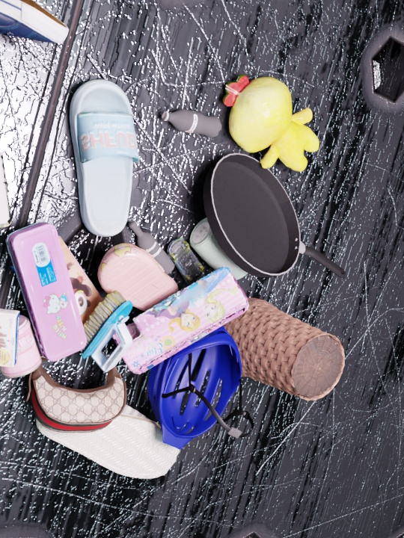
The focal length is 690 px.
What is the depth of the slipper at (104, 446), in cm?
118.2
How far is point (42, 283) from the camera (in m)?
1.025
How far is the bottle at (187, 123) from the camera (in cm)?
114.6
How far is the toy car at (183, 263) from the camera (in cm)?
120.2
